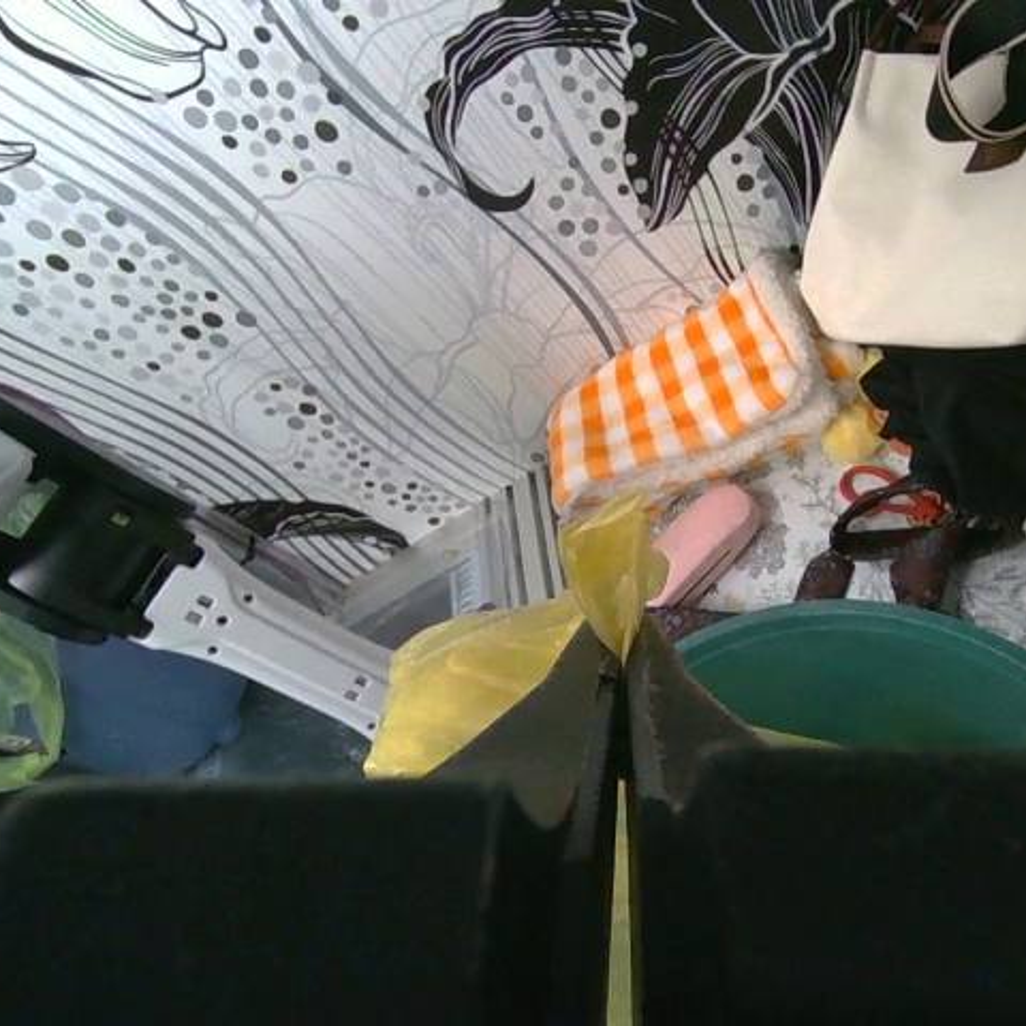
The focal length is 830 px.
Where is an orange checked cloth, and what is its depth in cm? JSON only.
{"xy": [678, 394], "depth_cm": 70.8}
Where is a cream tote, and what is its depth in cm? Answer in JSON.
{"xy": [1001, 214], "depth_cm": 53.0}
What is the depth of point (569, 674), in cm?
10.8
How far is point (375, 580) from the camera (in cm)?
93.8
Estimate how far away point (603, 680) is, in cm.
10.8
